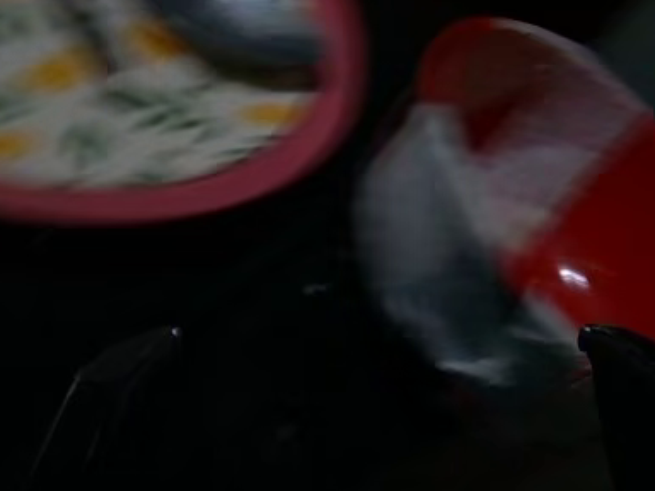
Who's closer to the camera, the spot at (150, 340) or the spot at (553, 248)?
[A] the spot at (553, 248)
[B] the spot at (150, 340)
B
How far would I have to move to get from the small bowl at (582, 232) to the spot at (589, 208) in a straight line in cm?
1.0 cm
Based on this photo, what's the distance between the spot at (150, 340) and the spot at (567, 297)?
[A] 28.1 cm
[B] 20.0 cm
B
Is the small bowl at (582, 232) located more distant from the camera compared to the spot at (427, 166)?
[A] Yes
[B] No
A
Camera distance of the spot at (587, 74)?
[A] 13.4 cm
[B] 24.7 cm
B
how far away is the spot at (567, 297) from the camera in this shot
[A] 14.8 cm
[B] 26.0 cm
B
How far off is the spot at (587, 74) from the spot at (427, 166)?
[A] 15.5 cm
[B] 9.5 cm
B
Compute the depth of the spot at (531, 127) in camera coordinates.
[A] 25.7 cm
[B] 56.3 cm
A
